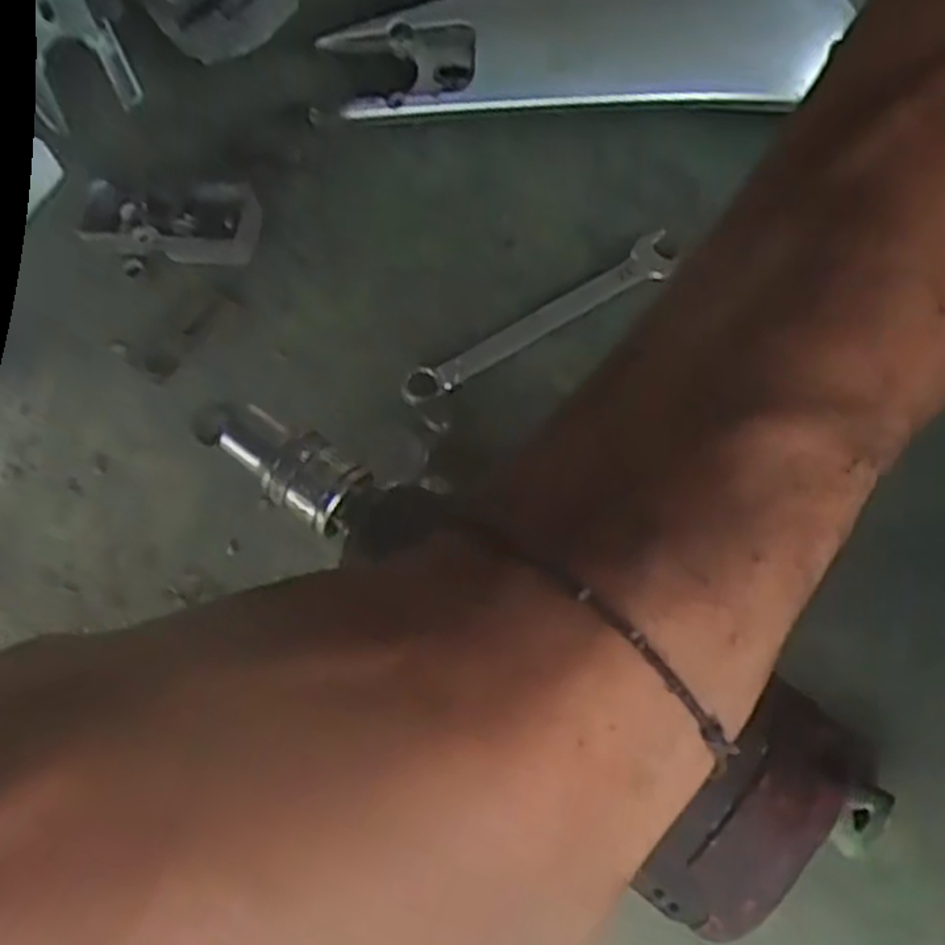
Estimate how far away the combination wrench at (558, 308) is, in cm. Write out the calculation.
Opposite edges: (401, 393), (664, 254)
Physical size parallel to the image plane ≈ 15.6 cm
Size in the image = √((664 − 401)² + (393 − 254)²) = 297 px
Focal length ≈ 990 px
Depth = focal length × physical size / size in the image = 990 × 15.6 / 297 = 52.0 cm
